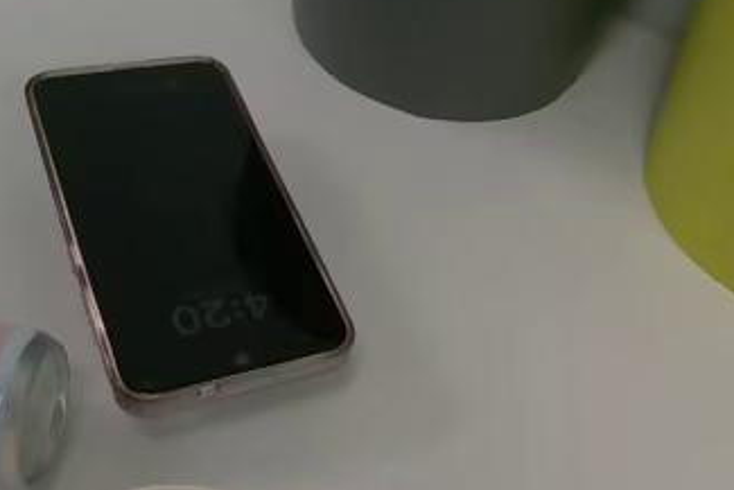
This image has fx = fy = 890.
Quick check: width of the black phone @ 181,245 (centimeters)?
=> 7.9
